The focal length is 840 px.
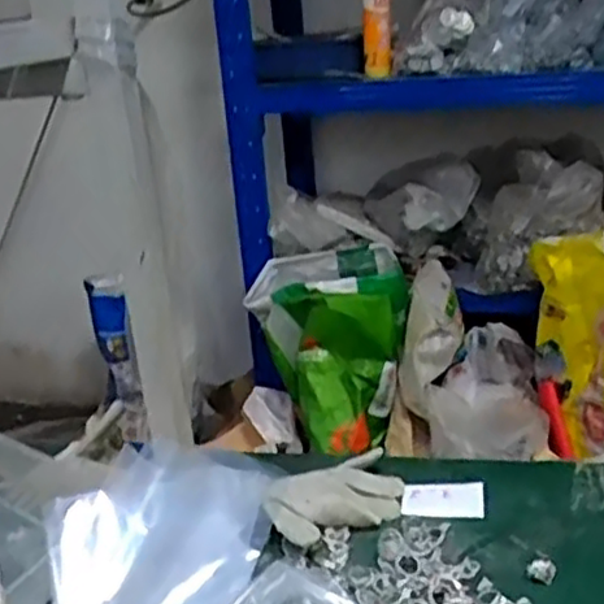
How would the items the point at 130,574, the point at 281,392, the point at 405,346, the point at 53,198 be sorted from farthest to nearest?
the point at 53,198, the point at 281,392, the point at 405,346, the point at 130,574

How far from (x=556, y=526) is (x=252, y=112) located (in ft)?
4.364

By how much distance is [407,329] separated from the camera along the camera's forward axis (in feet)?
5.695

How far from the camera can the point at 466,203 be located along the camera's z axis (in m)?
1.941

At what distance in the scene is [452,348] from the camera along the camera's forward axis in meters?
1.607

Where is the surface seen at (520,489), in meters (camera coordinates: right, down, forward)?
(0.211, 0.181, 0.798)

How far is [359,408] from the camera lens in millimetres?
1750

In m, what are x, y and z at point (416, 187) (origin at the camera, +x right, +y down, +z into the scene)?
(0.265, -0.264, 1.932)

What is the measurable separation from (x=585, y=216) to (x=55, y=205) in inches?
56.76

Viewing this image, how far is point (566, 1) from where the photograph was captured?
1781 millimetres

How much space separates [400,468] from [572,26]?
1.204 meters

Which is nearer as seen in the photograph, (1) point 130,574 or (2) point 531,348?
(1) point 130,574

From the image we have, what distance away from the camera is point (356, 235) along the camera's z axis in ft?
6.535

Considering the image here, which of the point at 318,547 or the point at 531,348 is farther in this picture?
the point at 531,348

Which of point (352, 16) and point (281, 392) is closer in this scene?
point (281, 392)

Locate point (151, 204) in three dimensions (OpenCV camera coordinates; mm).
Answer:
(-135, -87, 758)

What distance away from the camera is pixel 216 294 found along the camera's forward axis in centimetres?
247.4

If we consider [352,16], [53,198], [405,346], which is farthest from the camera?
[53,198]

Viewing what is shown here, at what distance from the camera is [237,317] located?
100.79 inches

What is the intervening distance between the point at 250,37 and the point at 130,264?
1146 mm

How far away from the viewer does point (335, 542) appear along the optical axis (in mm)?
736

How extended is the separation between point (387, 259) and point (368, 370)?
0.877 ft

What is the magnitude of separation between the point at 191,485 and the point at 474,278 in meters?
1.530
